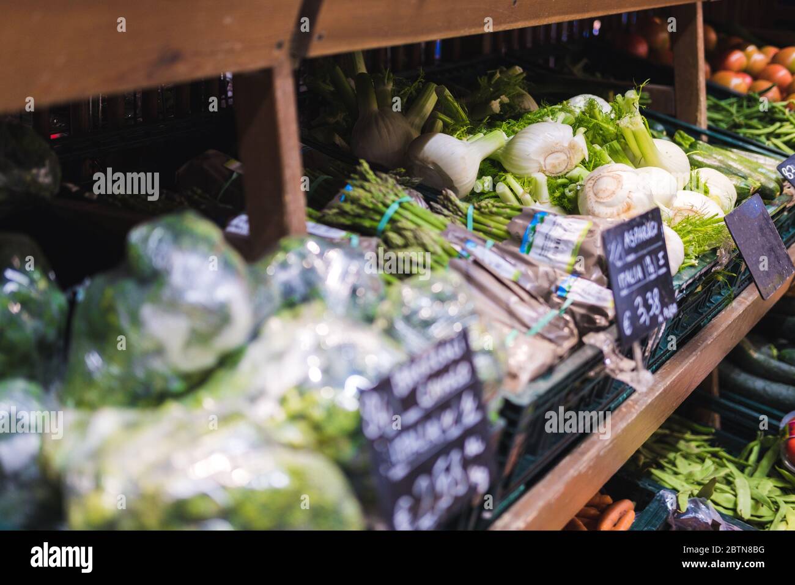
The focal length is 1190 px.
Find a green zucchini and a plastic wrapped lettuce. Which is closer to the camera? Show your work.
Green zucchini: pixel (734, 169), depth ≈ 177.3 cm
Plastic wrapped lettuce: pixel (195, 476), depth ≈ 89.1 cm
Depths: 89.1 < 177.3
Closer: plastic wrapped lettuce
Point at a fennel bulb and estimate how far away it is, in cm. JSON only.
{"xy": [543, 150], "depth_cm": 158.2}
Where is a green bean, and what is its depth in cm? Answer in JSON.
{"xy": [741, 492], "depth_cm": 164.7}
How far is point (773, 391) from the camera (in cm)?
187.2
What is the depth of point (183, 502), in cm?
88.5
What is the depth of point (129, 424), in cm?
93.1
